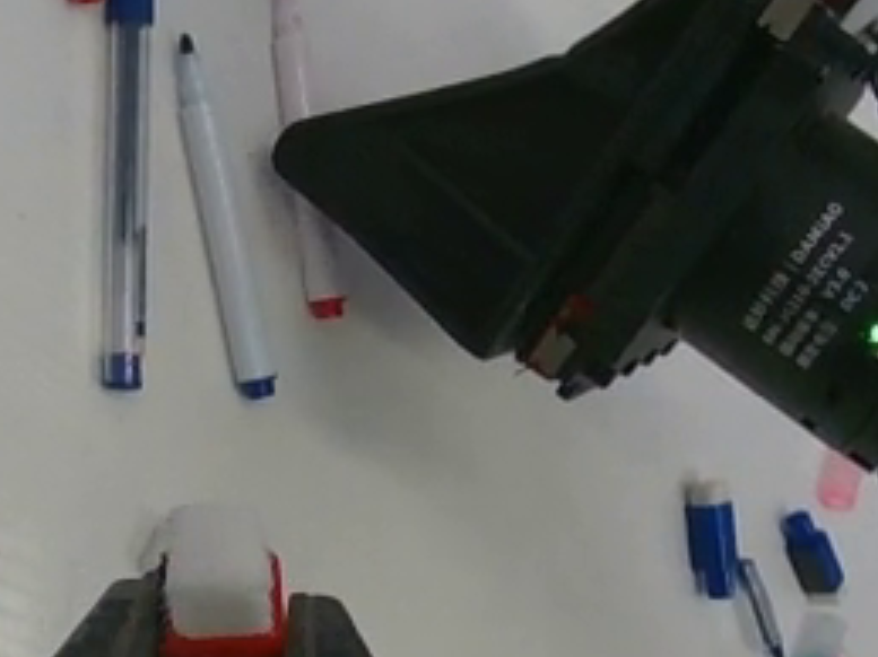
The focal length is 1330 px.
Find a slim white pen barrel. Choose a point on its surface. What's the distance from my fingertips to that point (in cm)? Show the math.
Where the fingertips would meet: pixel (231, 614), depth ~ 14.9 cm
Slim white pen barrel: pixel (201, 143), depth ~ 31.3 cm
Forward = object depth - fingertip depth = 31.3 - 14.9 = 16.4 cm
Right of the fingertips ~ -1.4 cm
Down from the fingertips ~ -9.3 cm
Total distance = sqrt(forward**2 + right**2 + down**2) = sqrt(16.4**2 + (-1.4)**2 + (-9.3)**2) = 18.9 cm
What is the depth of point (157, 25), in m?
0.310
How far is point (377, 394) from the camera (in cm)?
35.5
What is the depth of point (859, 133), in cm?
26.2
